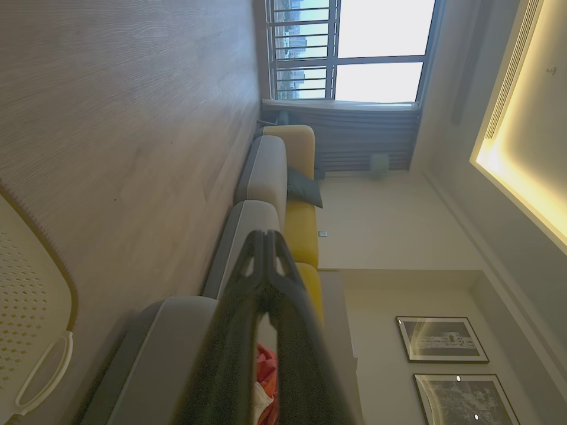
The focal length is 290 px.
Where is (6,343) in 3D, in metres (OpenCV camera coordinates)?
(-0.406, 0.193, 0.394)

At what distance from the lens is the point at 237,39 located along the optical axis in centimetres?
231.5

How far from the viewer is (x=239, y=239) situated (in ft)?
5.406

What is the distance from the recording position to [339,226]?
3.358 meters

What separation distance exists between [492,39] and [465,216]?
2.111 meters

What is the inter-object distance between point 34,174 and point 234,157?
172.9cm

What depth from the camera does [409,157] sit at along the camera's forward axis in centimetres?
436.2

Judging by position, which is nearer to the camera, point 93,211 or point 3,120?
point 3,120

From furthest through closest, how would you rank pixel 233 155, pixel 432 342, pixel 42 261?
pixel 432 342 → pixel 233 155 → pixel 42 261

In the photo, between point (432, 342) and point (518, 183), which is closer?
point (432, 342)

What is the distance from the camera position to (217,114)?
5.757 ft

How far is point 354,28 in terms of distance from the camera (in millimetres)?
3846

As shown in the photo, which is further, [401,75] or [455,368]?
[401,75]

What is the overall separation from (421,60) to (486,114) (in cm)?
142.7

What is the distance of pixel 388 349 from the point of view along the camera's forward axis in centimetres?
260.8

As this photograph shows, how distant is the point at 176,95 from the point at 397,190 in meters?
3.529

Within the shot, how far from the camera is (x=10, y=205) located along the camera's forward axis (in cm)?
33.0

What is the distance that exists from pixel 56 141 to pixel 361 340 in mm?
2740

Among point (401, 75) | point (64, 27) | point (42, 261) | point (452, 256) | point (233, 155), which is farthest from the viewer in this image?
point (401, 75)

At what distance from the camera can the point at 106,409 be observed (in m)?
0.581

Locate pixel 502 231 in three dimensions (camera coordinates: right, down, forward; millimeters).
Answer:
(2332, 198, 3102)

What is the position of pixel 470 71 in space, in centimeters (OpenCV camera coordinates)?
(241.7, -182.8, 368.1)

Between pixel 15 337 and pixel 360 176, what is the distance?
429.4 centimetres
